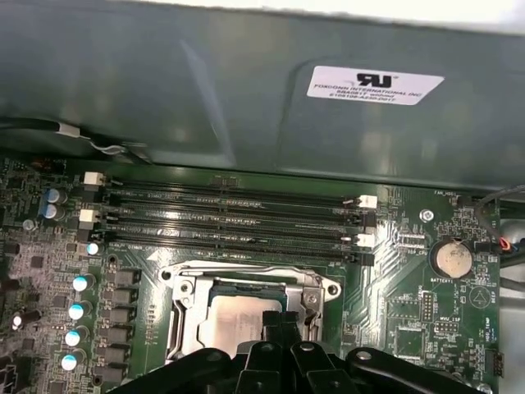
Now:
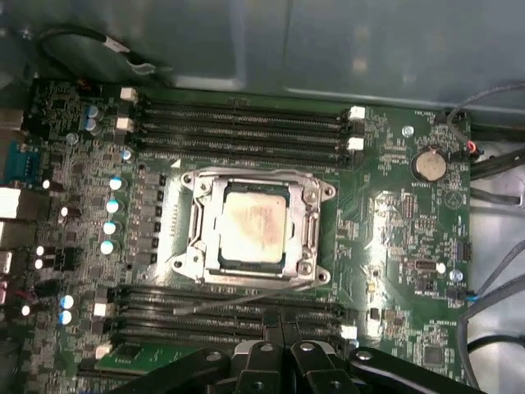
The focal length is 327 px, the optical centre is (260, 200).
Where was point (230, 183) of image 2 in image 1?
[216, 282]
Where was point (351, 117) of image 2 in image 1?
[361, 207]
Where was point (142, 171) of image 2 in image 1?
[113, 264]
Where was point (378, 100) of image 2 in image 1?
[392, 181]
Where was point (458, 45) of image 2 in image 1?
[501, 151]
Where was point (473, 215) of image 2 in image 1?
[502, 309]
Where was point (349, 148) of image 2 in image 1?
[359, 244]
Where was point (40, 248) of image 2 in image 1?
out of view
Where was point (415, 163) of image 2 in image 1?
[435, 256]
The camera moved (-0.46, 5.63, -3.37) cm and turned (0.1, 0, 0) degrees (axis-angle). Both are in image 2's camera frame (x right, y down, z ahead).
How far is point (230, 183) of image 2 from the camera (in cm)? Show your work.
In image 1: (216, 282)
Lens distortion: small
With the camera's turn undone = (216, 282) rotated by (-0.1, 0, 0) degrees = (216, 283)
Parallax in y = 283 - 183 = 100 px
Pixels from centre = 283 - 200 = 83 px
Depth = (focal length * move down - pixels from centre * move ahead) / parallax = (327 * 5.63 - 83 * (-3.37)) / 100 = (1841.01 - (-279.71)) / 100 = 2120.72 / 100 = 21.2 cm
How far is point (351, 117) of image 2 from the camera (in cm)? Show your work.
In image 1: (361, 207)
Lens distortion: small
With the camera's turn undone = (361, 207) rotated by (-0.1, 0, 0) degrees = (361, 208)
Parallax in y = 208 - 117 = 91 px
Pixels from centre = 208 - 200 = 8 px
Depth = (focal length * move down - pixels from centre * move ahead) / parallax = (327 * 5.63 - 8 * (-3.37)) / 91 = (1841.01 - (-26.96)) / 91 = 1867.97 / 91 = 20.5 cm
